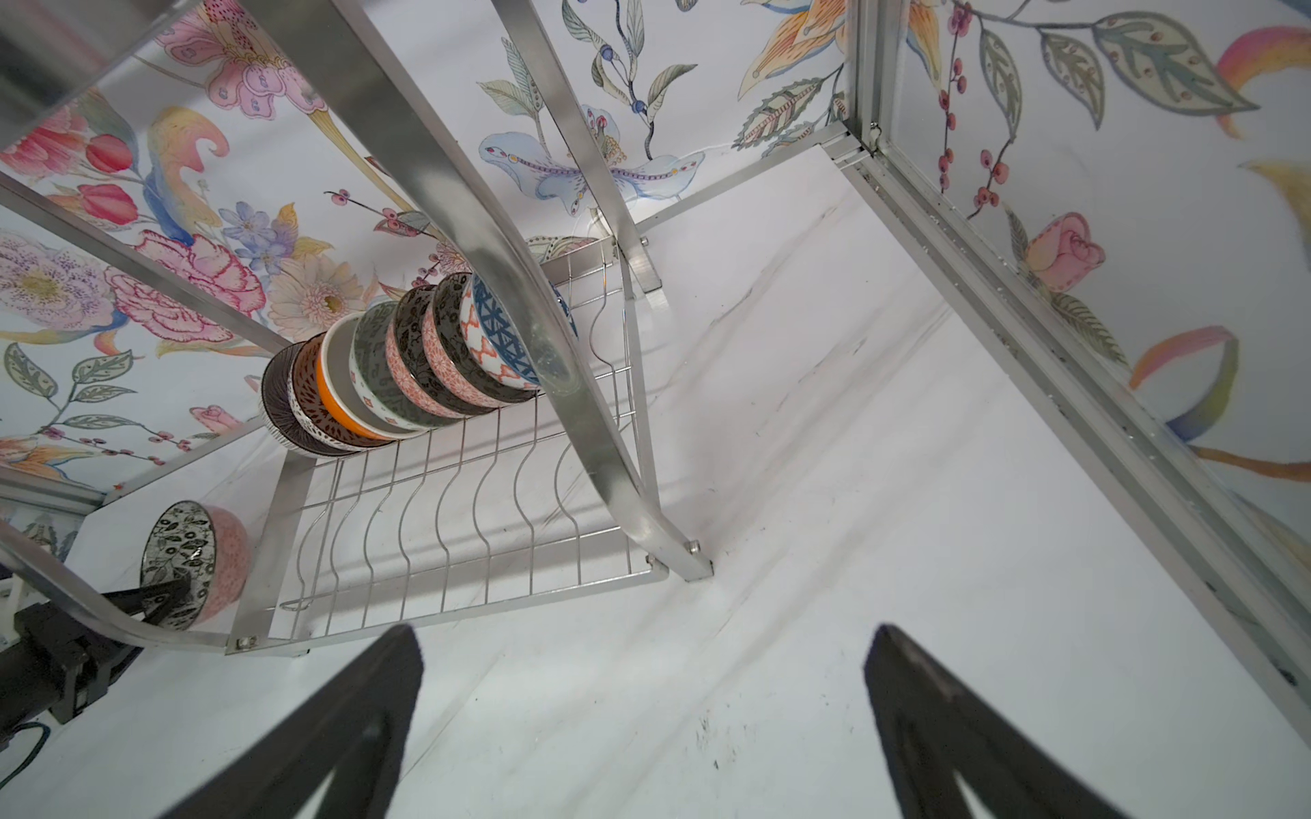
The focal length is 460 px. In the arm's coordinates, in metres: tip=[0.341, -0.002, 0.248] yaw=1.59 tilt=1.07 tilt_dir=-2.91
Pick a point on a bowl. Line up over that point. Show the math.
Bowl: pixel (466, 379)
Where the gripper would land: (770, 678)
Gap right in the picture ~ -0.183 m
Gap up in the picture ~ 0.185 m
Picture right, in the arm's axes = (cos(yaw), sin(yaw)) = (cos(1.59), sin(1.59)) = (-0.019, 1.000)
Picture up, in the arm's axes = (-sin(yaw), cos(yaw)) = (-1.000, -0.019)
Move = gap right * picture right + gap up * picture up = -0.183 * (-0.019, 1.000) + 0.185 * (-1.000, -0.019) = (-0.182, -0.187) m
New position = tip + move = (0.341, -0.002) + (-0.182, -0.187) = (0.159, -0.189) m
Distance to move = sqrt((-0.182)**2 + (-0.187)**2) = 0.261 m
Lined up already (within 0.02 m)? 0.261 >= 0.02, so no
